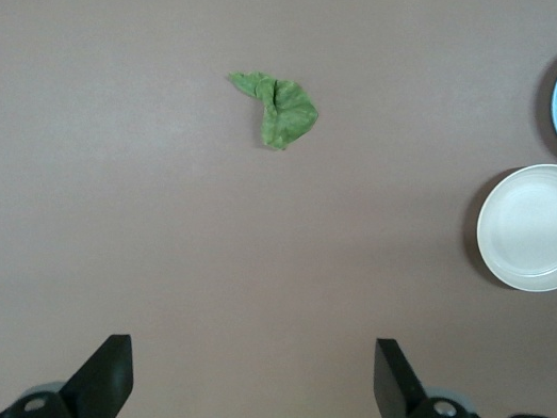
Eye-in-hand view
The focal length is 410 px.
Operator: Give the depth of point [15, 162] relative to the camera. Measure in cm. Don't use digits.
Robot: sixty-five centimetres
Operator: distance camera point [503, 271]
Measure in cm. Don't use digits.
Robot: sixty-four centimetres
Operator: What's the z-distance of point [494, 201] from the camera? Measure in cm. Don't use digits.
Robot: sixty-three centimetres
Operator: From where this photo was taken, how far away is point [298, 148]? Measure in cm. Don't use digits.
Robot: sixty-four centimetres
